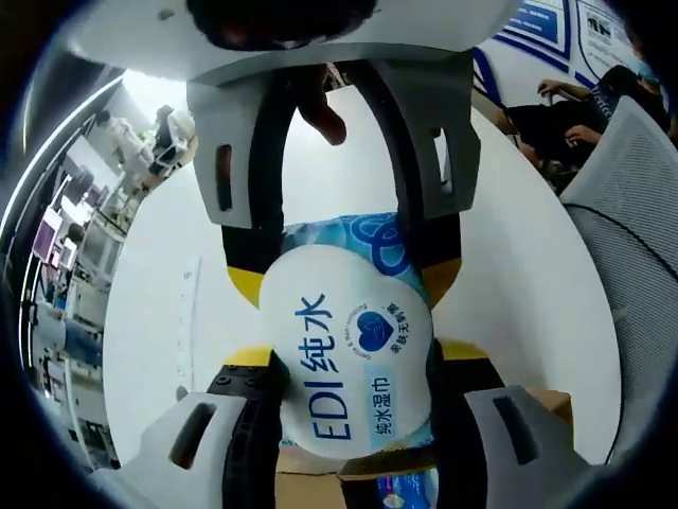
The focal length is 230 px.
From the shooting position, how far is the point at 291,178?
34.8cm

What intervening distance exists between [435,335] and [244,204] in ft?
0.620

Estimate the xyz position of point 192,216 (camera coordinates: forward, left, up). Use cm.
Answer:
(39.7, 33.7, 6.4)

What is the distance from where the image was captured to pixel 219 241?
32.8 centimetres

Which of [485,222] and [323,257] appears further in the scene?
[485,222]

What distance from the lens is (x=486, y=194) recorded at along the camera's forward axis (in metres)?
0.240

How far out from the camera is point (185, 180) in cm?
51.4

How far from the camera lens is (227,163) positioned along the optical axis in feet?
0.234

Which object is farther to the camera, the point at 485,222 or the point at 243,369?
the point at 485,222

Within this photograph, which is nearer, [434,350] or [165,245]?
[434,350]

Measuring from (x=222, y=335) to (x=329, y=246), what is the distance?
24.4 centimetres

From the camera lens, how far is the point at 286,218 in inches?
12.03

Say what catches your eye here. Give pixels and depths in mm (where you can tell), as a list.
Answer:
- white table (529, 298): 170 mm
- shoe box (551, 403)

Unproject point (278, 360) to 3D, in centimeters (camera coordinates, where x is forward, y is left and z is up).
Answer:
(8.9, 3.2, -5.1)

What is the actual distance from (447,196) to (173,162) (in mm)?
3113

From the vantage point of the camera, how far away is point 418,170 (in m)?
0.068

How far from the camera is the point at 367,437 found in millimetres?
70

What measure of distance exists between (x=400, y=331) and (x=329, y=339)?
0.093 feet
